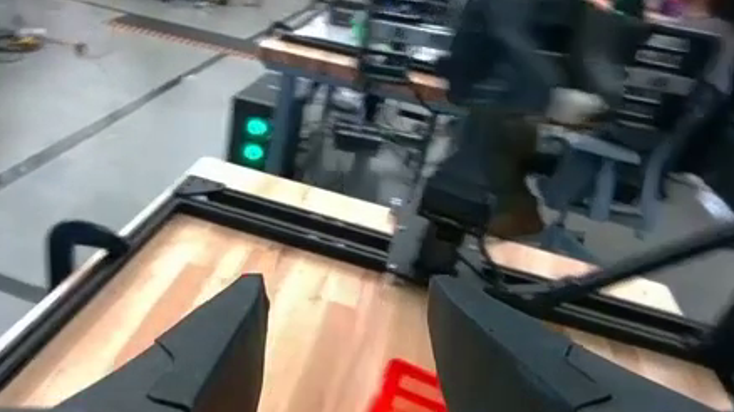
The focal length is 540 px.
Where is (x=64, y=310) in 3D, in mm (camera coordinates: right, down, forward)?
(-313, 109, 527)

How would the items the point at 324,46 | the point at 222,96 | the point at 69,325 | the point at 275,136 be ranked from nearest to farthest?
the point at 69,325 < the point at 324,46 < the point at 275,136 < the point at 222,96

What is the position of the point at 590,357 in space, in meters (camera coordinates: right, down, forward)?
(0.029, 0.020, 0.075)

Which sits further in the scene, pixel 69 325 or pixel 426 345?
pixel 426 345

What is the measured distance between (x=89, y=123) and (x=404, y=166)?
1.803 m

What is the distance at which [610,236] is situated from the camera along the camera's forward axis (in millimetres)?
2824

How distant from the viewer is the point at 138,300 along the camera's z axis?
0.581 metres

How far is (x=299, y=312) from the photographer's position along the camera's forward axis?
632 millimetres

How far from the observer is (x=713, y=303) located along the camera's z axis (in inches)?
95.03

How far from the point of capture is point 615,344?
722mm

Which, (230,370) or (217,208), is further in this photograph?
(217,208)

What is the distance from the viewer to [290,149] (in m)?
2.234

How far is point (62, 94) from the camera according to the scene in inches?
125.95

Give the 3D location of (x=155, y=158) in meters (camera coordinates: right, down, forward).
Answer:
(-1.120, -0.253, 2.758)

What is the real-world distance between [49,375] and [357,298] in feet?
1.161

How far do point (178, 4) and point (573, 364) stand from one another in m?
6.323

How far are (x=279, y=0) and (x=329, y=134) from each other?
3.692 m

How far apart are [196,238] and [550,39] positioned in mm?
539

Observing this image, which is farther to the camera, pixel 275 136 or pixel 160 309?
pixel 275 136

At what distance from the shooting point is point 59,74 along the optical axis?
136.97 inches

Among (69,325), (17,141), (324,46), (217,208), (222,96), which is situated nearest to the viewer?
(69,325)

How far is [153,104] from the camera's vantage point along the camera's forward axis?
3.371 m

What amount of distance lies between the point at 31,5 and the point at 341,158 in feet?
12.612
